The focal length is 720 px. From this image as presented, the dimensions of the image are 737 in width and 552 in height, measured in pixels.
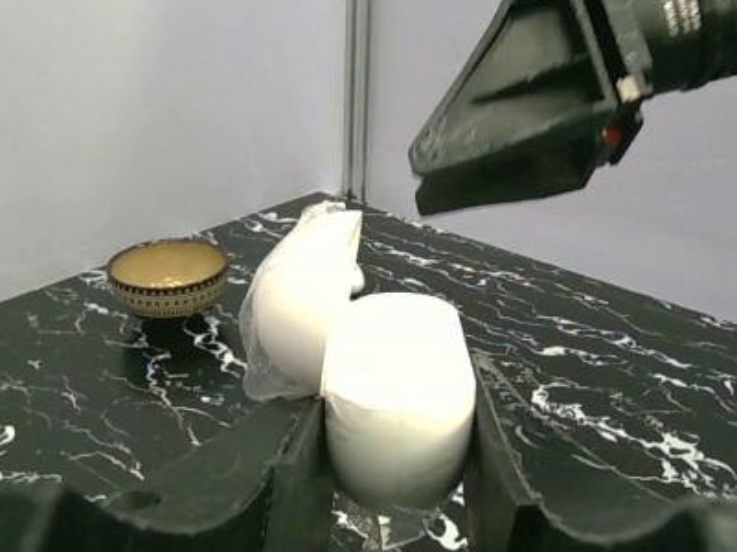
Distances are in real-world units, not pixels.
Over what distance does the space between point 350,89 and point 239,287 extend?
0.401 meters

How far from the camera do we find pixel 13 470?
516mm

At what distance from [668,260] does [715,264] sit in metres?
0.054

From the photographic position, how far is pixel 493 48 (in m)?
0.283

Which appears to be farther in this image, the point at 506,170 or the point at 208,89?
the point at 208,89

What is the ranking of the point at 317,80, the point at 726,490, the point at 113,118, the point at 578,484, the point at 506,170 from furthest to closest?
the point at 317,80
the point at 113,118
the point at 726,490
the point at 506,170
the point at 578,484

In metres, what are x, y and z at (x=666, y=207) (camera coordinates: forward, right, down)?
(0.813, 0.346, -0.080)

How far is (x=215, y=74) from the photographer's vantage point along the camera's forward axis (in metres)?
0.862

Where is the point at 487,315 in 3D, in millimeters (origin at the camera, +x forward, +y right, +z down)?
(740, 124, 41)

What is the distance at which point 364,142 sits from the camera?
1.070 meters

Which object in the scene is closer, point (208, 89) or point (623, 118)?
point (623, 118)

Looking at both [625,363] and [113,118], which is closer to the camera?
[625,363]

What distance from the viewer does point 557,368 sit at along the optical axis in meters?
0.652

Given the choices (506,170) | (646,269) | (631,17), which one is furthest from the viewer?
(646,269)

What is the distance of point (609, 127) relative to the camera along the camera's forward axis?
11.73 inches

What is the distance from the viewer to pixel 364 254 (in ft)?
2.839

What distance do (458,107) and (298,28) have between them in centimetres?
72.0

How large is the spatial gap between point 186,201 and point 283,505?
85.0 centimetres

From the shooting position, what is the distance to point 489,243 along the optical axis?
92.4 centimetres

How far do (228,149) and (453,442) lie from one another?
84.7 centimetres

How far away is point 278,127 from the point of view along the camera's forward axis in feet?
3.174

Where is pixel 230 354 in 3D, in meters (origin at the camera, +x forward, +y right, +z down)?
(0.659, -0.124, 0.071)

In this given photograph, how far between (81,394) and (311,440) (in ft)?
1.826
